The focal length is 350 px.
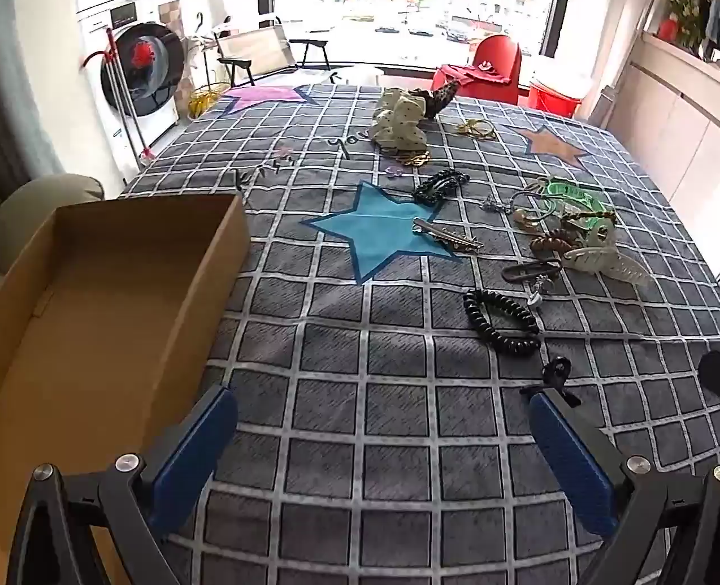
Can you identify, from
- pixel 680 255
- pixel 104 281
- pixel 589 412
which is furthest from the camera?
pixel 680 255

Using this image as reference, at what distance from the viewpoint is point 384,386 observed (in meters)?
0.209

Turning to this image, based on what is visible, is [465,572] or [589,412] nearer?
[465,572]

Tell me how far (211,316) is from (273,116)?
37.2 cm

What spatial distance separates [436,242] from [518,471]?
0.632 feet

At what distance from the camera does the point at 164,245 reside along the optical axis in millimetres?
282

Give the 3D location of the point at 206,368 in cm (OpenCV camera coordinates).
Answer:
(-10.2, 5.0, 21.1)

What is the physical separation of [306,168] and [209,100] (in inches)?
75.86

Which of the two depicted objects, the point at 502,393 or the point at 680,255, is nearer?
the point at 502,393

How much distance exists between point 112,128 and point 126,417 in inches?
59.34

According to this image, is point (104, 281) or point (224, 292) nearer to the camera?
point (224, 292)

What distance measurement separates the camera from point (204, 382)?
0.205 metres

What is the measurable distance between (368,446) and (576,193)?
0.362 m

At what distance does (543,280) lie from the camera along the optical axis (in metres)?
0.252

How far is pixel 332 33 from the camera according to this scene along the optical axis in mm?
1716

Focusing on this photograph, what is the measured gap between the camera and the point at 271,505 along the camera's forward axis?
0.529 ft

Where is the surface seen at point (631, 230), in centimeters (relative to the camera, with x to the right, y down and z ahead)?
(32.1, -7.3, 31.7)

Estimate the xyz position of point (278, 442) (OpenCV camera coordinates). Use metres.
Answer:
(-0.048, 0.086, 0.185)

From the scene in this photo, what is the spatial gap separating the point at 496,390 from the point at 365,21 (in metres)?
2.229

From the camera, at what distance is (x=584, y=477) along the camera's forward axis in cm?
6.4

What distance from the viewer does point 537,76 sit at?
4.897 ft

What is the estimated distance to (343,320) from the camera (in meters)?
0.238

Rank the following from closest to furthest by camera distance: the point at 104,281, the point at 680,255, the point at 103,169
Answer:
1. the point at 104,281
2. the point at 680,255
3. the point at 103,169
